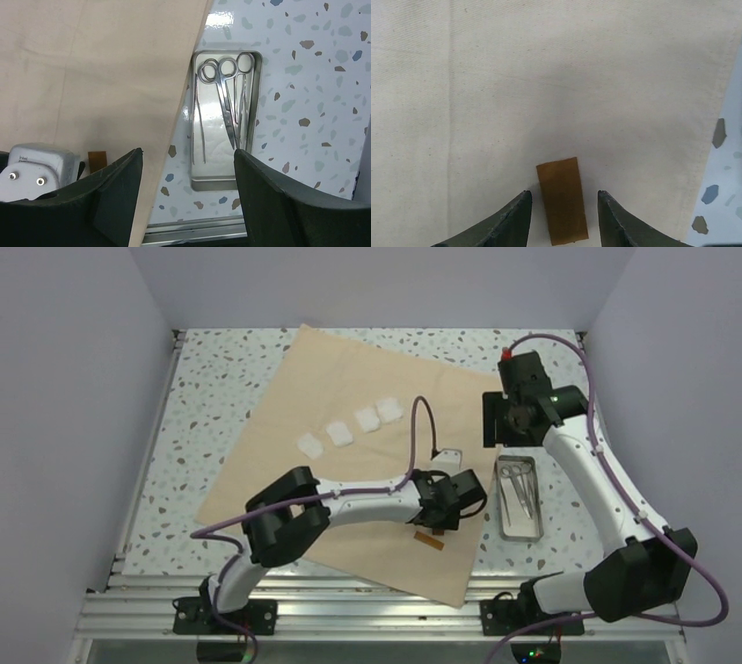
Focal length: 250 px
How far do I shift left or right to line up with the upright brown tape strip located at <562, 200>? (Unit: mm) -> 2 millimetres left
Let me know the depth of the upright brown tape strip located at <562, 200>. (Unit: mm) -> approximately 156 millimetres
